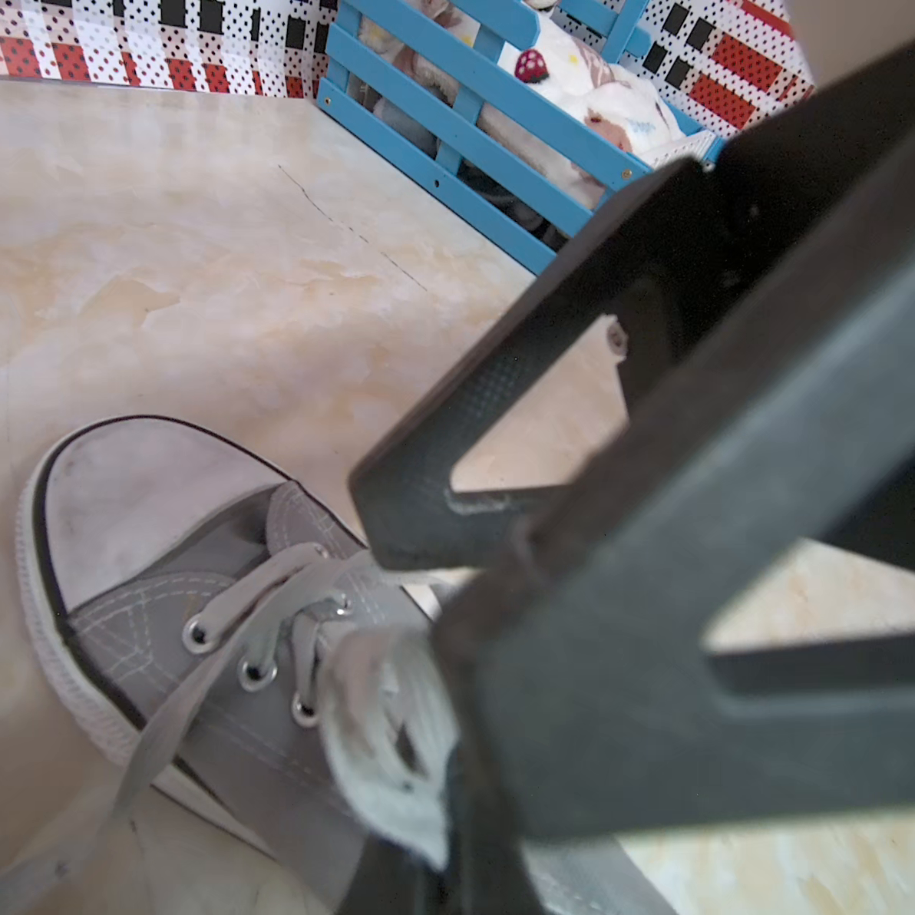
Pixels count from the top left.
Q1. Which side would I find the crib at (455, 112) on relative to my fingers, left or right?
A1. Right.

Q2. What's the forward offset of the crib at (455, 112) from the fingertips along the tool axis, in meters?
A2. 0.408 m.

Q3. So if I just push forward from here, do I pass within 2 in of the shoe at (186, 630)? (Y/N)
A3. N.

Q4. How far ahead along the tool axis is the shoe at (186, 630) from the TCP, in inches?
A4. 1.4 in.

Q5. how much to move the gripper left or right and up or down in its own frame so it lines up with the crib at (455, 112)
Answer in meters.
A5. Right by 0.016 m and up by 0.128 m.

